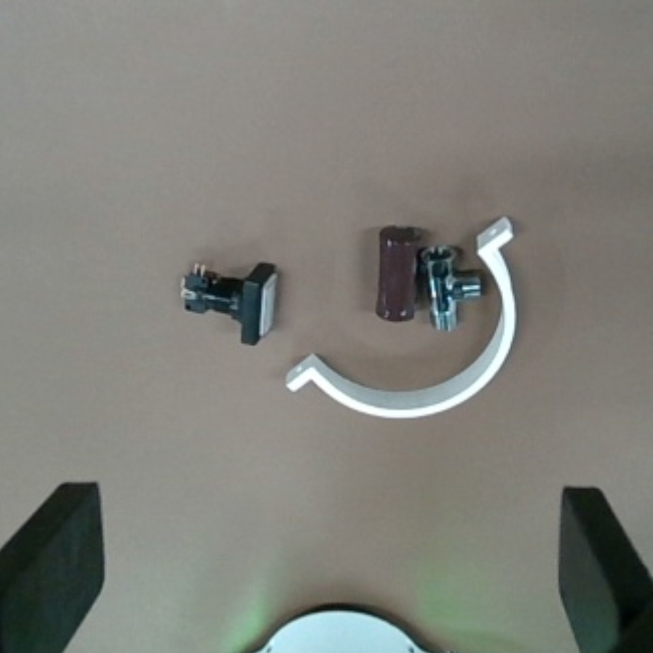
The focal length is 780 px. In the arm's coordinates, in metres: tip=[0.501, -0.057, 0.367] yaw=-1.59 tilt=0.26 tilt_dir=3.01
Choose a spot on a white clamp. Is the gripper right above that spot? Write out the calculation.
White clamp: pixel (434, 398)
Spot straight below the gripper: (379, 135)
Error right in the picture ≈ 0.038 m
Error up in the picture ≈ -0.196 m
Picture right, in the arm's axes = (cos(yaw), sin(yaw)) = (cos(-1.59), sin(-1.59)) = (-0.019, -1.000)
Picture up, in the arm's axes = (-sin(yaw), cos(yaw)) = (1.000, -0.019)
Move = error right × picture right + error up × picture up = 0.038 × (-0.019, -1.000) + (-0.196) × (1.000, -0.019) = (-0.197, -0.034) m
New position = tip + move = (0.501, -0.057) + (-0.197, -0.034) = (0.304, -0.091) m
Distance to move = √((-0.197)² + (-0.034)²) = 0.200 m
Lined up (within 0.02 m)? 0.200 ≥ 0.02, so no
